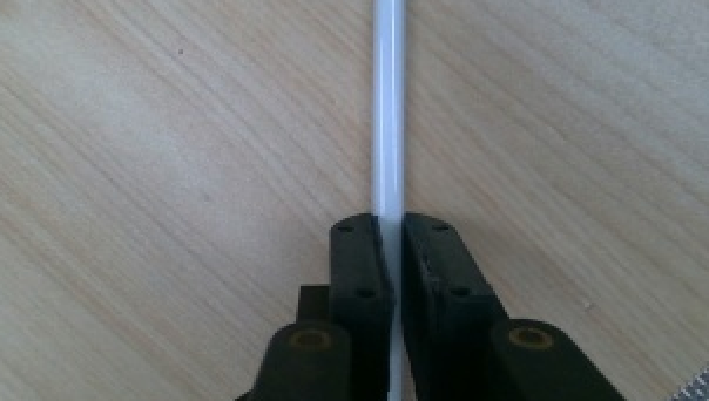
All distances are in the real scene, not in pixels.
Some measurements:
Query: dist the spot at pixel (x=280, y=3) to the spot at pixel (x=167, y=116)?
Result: 3.4 centimeters.
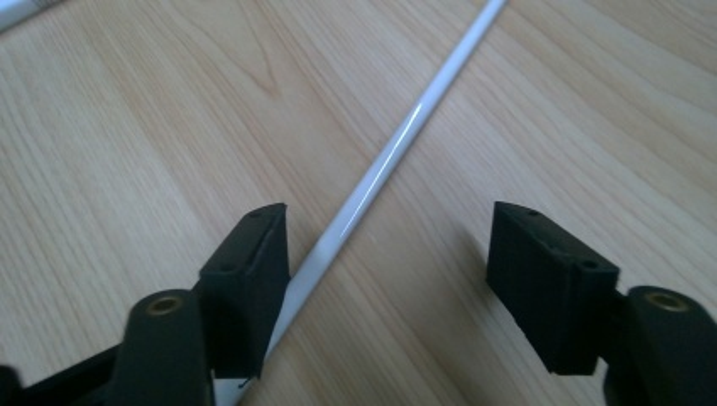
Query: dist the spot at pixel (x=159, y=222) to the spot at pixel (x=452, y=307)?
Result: 9.0 centimeters.
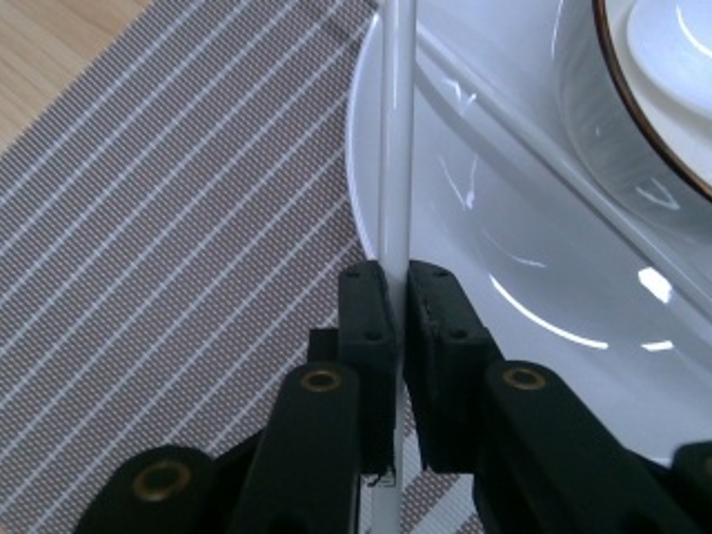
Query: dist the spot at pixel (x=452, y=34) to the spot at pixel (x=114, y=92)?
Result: 12.3 centimeters.
